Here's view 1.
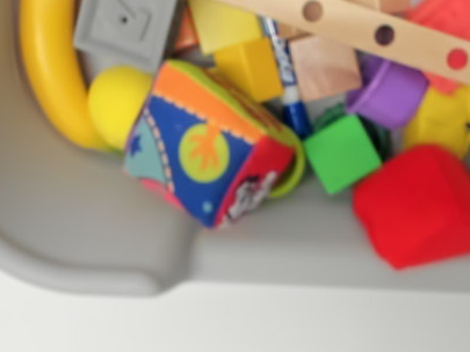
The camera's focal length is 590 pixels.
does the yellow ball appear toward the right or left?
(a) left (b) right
a
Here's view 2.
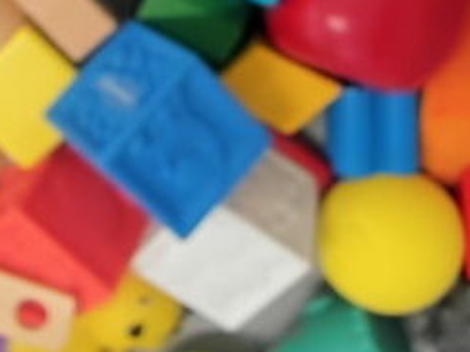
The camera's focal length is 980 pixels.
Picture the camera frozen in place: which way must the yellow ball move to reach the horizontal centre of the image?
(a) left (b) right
a
